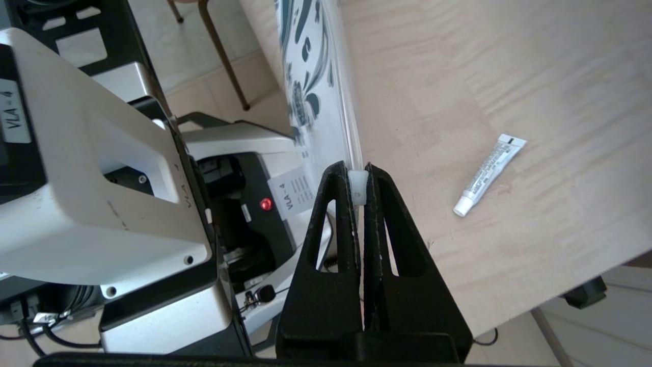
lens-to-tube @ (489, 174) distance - 24.0 cm
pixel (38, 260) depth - 21.8 cm
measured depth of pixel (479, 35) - 27.1 cm
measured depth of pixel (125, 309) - 39.0 cm
